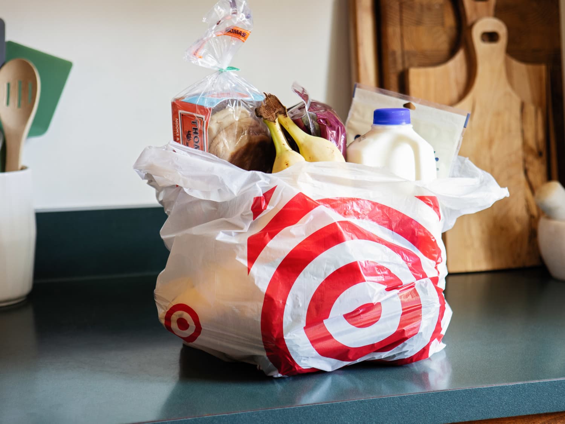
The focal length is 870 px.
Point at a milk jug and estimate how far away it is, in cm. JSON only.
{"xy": [394, 147], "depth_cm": 89.4}
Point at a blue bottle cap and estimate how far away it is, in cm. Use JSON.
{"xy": [391, 116], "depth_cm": 90.4}
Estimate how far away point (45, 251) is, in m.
1.240
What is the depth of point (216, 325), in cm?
85.3
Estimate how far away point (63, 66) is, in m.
1.217
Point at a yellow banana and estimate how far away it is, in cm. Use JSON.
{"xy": [311, 143], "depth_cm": 90.1}
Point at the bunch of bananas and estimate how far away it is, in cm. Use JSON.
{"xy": [297, 133], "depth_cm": 91.1}
